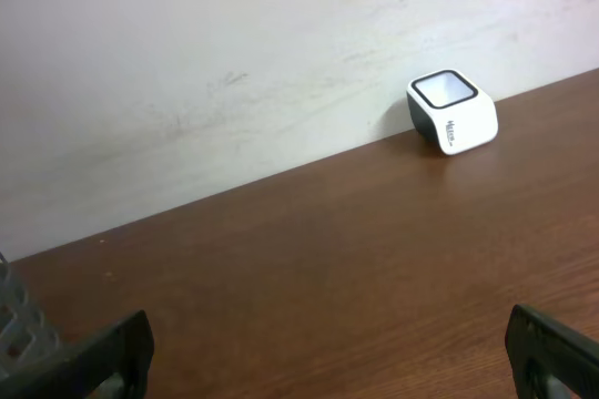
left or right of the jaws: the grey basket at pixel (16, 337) Left.
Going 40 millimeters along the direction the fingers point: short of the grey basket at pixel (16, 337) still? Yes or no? Yes.
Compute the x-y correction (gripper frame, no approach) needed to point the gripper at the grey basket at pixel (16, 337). 216 millimeters left and 120 millimeters down.
